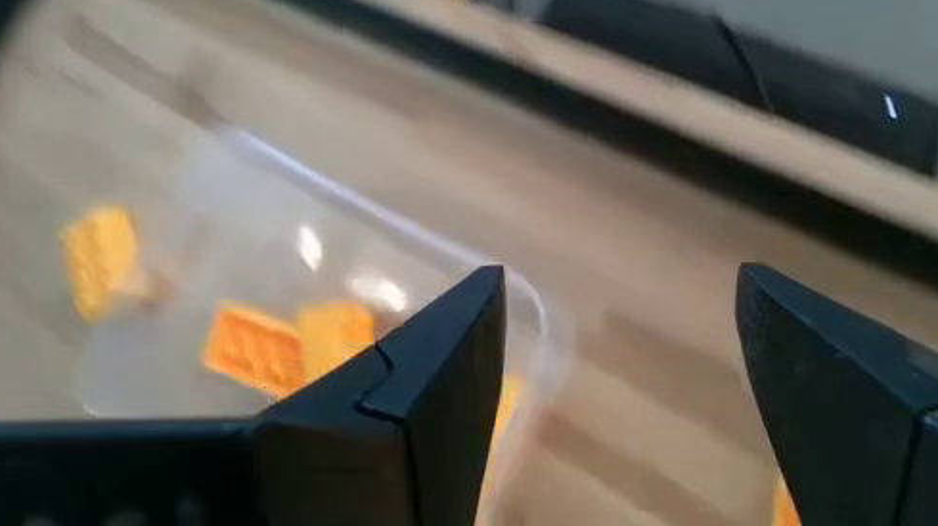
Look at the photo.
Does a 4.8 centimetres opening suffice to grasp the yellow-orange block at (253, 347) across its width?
yes
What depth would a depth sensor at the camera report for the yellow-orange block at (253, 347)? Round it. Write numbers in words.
thirty-two centimetres
